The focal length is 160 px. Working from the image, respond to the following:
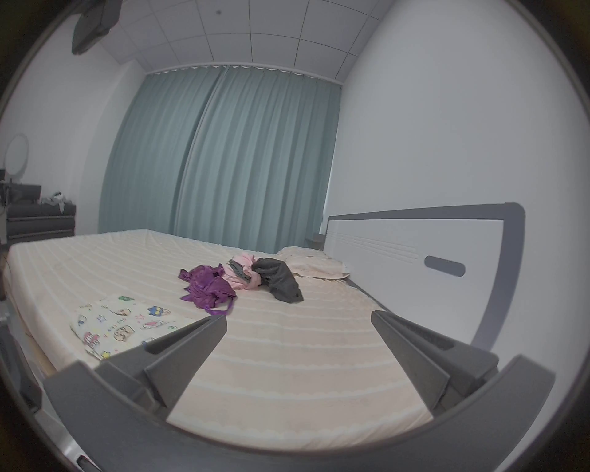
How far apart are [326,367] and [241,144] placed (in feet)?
6.767

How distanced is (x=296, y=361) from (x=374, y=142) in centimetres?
121.9

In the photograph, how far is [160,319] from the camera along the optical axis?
0.291m

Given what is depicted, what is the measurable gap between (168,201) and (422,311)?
2.353 m

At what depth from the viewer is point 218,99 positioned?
156.3cm

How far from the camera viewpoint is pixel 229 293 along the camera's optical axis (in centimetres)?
51.7

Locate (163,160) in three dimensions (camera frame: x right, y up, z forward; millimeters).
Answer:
(-1644, 947, 1520)

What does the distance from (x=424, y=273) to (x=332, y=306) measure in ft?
1.245

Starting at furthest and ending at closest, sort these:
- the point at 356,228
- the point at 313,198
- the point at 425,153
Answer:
the point at 313,198 → the point at 356,228 → the point at 425,153

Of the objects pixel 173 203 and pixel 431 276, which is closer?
pixel 431 276

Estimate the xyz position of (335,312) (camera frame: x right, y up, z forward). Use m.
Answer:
(0.162, -0.298, 0.577)

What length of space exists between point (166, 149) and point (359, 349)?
2.557 meters

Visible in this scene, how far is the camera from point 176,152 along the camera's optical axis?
1.542 m

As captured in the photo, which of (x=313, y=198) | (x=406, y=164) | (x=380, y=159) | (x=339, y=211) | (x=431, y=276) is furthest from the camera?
(x=313, y=198)

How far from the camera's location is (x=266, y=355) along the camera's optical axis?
0.317 meters

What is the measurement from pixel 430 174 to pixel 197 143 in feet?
7.244

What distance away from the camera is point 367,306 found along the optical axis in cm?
65.6

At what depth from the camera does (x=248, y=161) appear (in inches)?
66.39

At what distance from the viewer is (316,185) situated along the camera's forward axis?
1867mm

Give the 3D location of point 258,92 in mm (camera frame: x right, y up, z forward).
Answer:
(-471, 1908, 1631)

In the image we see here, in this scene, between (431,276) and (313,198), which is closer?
(431,276)

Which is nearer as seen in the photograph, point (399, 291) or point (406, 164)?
point (399, 291)

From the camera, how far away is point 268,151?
1.704 metres
